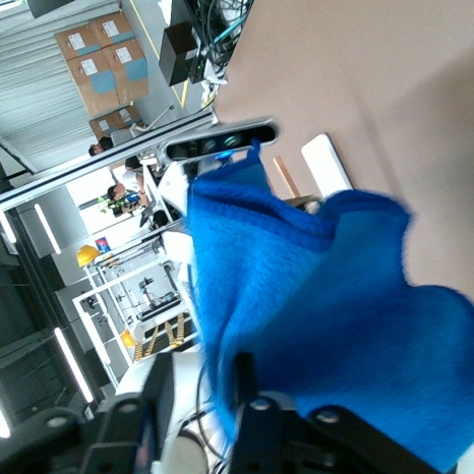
Input: Is the towel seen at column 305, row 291 inside 3 centimetres of the manipulator's finger tips?
Output: No.
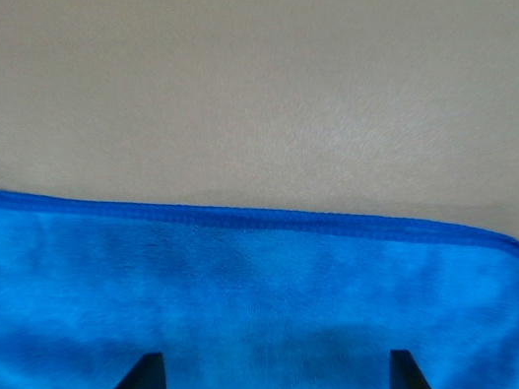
Input: Is the towel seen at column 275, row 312 inside 5.2 centimetres of the manipulator's finger tips?
Output: Yes.
